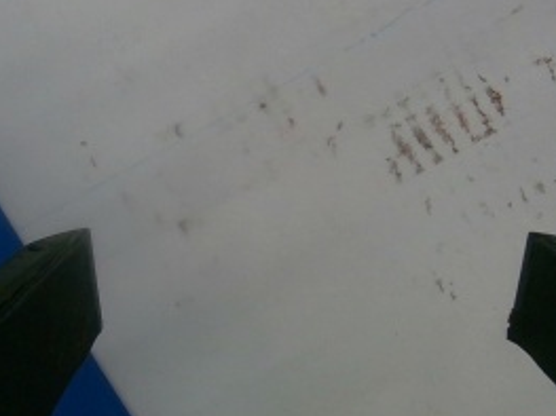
1. Estimate how far from the lens the spot at 144,17 is.
A. 82 cm
B. 24 cm
C. 44 cm
B
2. Find the distance between the spot at 66,11 and the spot at 51,51. A rough figure will do.
2 cm
3. What's the camera's distance to the spot at 360,368?
A. 15 cm
B. 26 cm
B
4. How far from the spot at 360,368 is the spot at 144,17?
A. 94 cm
B. 46 cm
C. 11 cm
D. 22 cm
D
